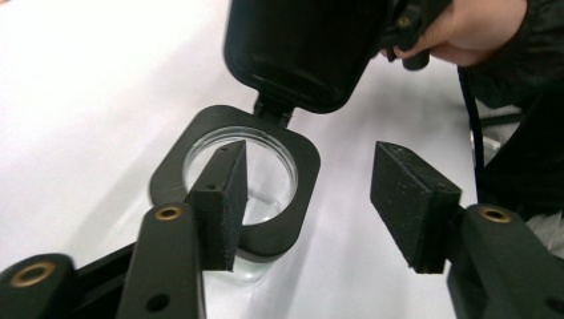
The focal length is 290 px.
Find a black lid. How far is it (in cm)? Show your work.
Location: (299, 43)
Endpoints: (225, 56), (371, 56)
Apparent size = 371 − 225 = 146 px
Real size ≈ 7.6 cm
Depth = focal length × real size ÷ apparent size = 290 × 7.6 ÷ 146 = 15.1 cm
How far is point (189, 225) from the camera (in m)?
0.07
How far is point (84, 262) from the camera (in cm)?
17.7
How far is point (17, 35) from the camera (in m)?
0.27
